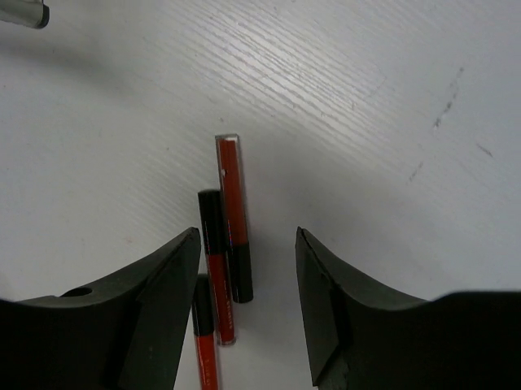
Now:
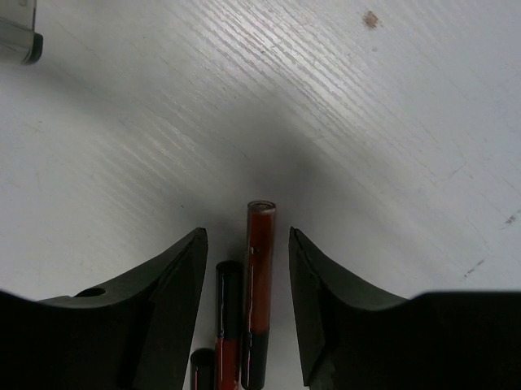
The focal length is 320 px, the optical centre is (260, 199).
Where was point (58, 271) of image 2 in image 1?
[81, 217]
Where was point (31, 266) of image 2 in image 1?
[61, 216]
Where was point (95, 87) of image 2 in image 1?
[95, 65]
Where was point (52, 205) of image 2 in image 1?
[72, 162]
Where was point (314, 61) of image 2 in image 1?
[248, 17]
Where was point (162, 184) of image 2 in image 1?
[150, 132]
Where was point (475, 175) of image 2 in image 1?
[395, 86]
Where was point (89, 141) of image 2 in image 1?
[94, 107]
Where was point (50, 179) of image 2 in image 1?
[70, 141]
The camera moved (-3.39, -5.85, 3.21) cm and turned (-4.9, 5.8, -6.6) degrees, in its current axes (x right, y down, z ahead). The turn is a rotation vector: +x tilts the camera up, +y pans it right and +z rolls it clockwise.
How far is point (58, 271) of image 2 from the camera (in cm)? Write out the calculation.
Match in image 1: (81, 217)
Lens distortion: small
Corrected for the turn = (81, 217) rotated by (4.9, -5.8, 6.6) degrees = (36, 166)
Shift in y = 166 - 271 = -105 px
Pixels from centre = 166 - 199 = -33 px
Depth = (focal length * move down - pixels from centre * move ahead) / shift = (320 * (-5.85) - (-33) * 3.21) / (-105) = (-1872 - (-105.93)) / (-105) = -1766.07 / (-105) = 16.8 cm
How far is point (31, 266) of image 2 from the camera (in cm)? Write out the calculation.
Match in image 1: (61, 216)
Lens distortion: small
Corrected for the turn = (61, 216) rotated by (4.9, -5.8, 6.6) degrees = (13, 162)
Shift in y = 162 - 266 = -104 px
Pixels from centre = 162 - 199 = -37 px
Depth = (focal length * move down - pixels from centre * move ahead) / shift = (320 * (-5.85) - (-37) * 3.21) / (-104) = (-1872 - (-118.77)) / (-104) = -1753.23 / (-104) = 16.9 cm
